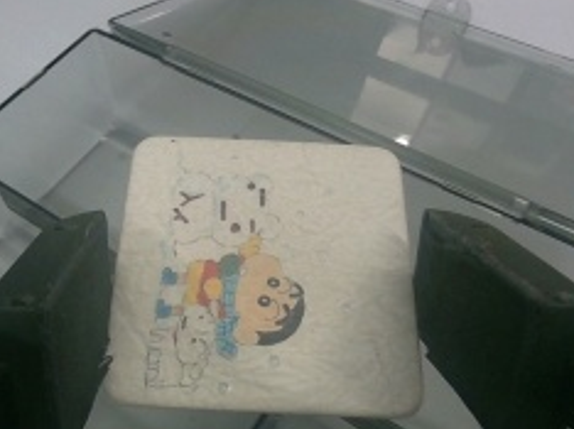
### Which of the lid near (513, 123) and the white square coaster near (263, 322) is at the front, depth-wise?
The white square coaster.

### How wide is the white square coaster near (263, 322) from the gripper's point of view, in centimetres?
5.0 cm.

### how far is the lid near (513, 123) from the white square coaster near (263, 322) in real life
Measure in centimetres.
17.7 cm.

